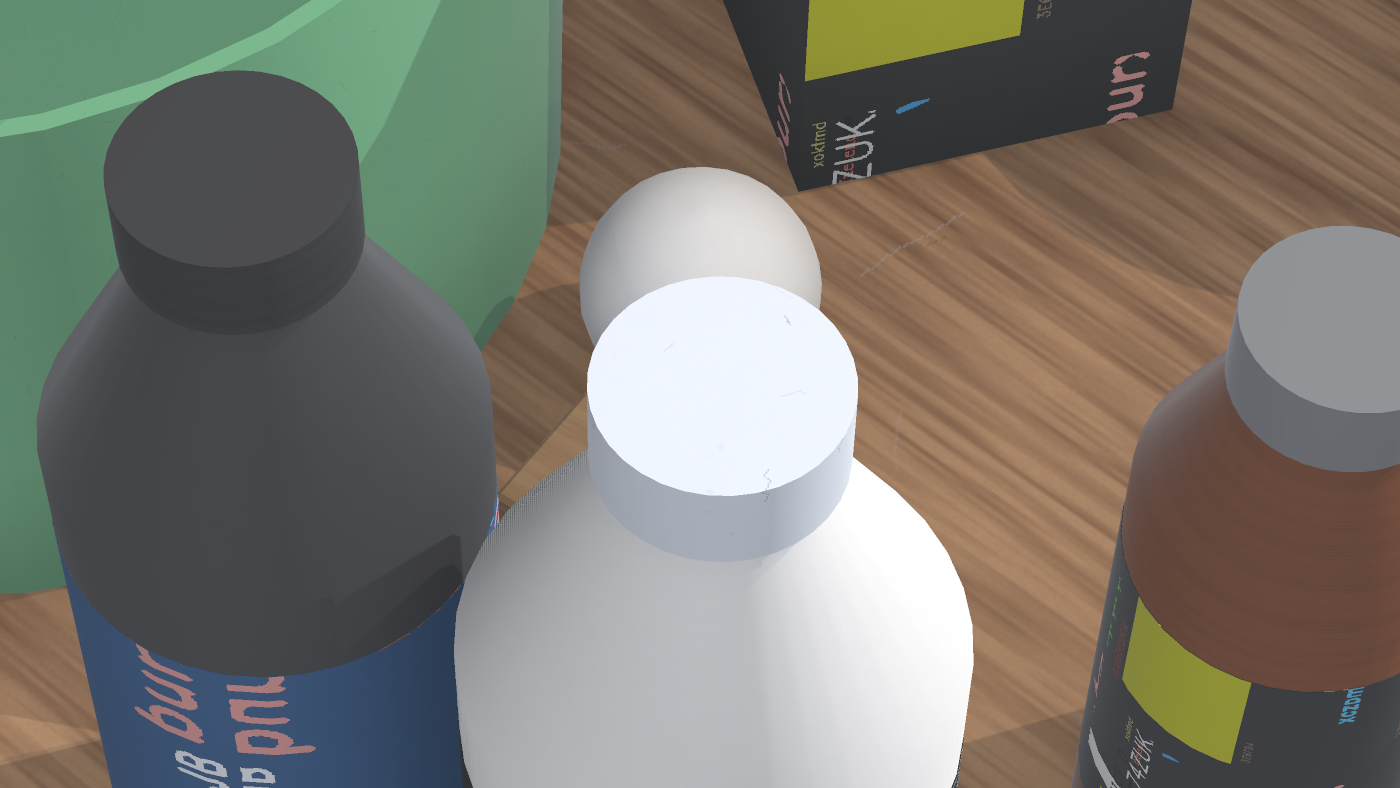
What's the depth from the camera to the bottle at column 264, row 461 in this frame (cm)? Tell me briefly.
About 45.5 cm from the camera.

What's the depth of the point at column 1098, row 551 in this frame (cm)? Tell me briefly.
About 61.0 cm from the camera.

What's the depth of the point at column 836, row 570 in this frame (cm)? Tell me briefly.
About 42.8 cm from the camera.

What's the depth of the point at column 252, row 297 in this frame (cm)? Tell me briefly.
About 43.7 cm from the camera.

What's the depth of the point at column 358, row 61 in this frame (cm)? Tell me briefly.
About 53.7 cm from the camera.

